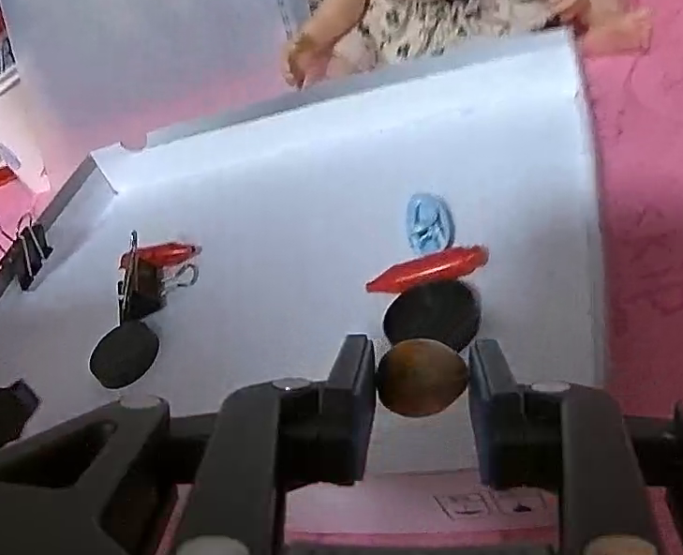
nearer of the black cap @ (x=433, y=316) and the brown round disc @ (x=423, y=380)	the brown round disc
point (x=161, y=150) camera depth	0.404 metres
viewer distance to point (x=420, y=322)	0.242 metres
